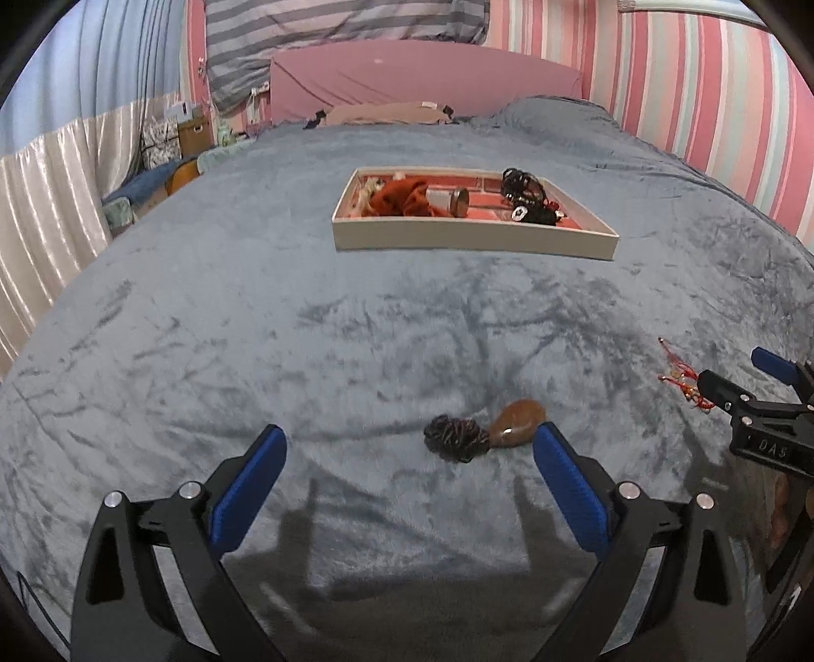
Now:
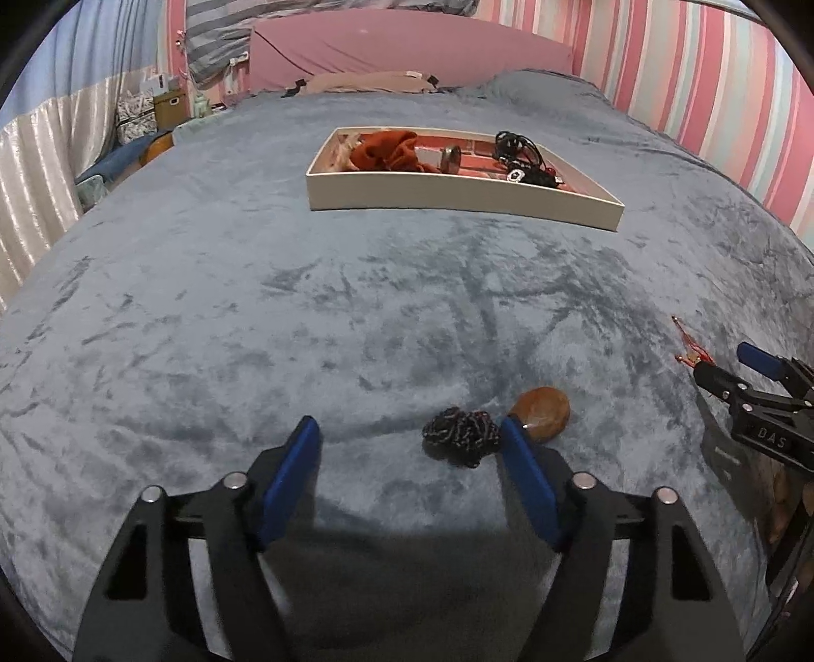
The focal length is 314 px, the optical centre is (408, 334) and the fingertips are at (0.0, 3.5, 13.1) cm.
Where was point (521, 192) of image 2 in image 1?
[521, 232]
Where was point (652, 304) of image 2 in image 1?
[638, 327]
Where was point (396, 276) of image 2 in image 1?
[408, 311]
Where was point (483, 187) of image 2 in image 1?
[487, 229]
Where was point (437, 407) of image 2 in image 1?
[436, 414]
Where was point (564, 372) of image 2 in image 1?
[545, 389]
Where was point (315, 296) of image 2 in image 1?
[342, 327]
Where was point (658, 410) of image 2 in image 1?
[634, 421]
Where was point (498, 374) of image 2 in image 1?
[488, 389]
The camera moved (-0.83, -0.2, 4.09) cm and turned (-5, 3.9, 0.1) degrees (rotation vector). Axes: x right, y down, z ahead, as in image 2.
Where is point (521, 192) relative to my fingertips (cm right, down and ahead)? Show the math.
In image 1: (521, 232)
Lens distortion: too large to triangulate
Depth by eye ≈ 25.3 cm
Right of the camera ≈ 10.3 cm
Down from the camera ≈ -12.9 cm
Offset = (right, down, depth) - fingertips = (10.3, -12.9, 25.3) - (0.0, 3.5, 13.1) = (10.3, -16.4, 12.2) cm
Is that point where the fingertips would close? no
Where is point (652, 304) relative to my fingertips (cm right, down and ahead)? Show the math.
In image 1: (638, 327)
Lens distortion: too large to triangulate
Depth by eye ≈ 20.3 cm
Right of the camera ≈ 20.4 cm
Down from the camera ≈ -2.5 cm
Offset = (right, down, depth) - fingertips = (20.4, -2.5, 20.3) - (0.0, 3.5, 13.1) = (20.4, -6.0, 7.2) cm
Is that point where the fingertips would close? no
